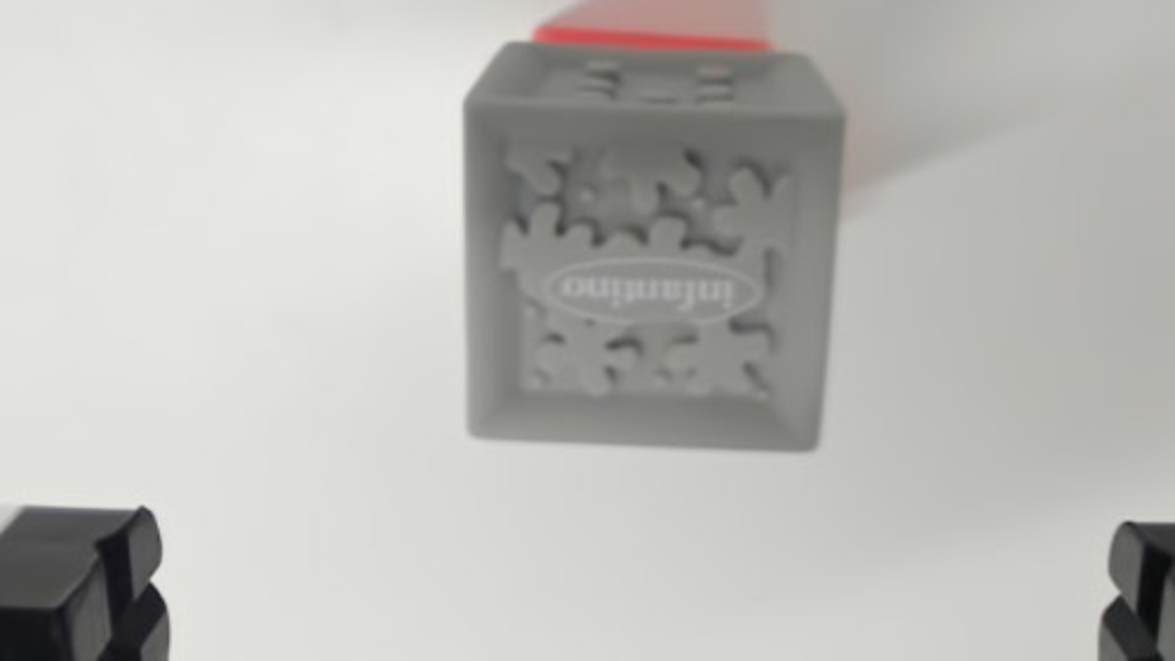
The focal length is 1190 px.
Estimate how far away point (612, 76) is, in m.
0.20
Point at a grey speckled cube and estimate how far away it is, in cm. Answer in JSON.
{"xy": [652, 191], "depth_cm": 17.3}
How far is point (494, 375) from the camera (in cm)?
18.1
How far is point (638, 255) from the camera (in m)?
0.17
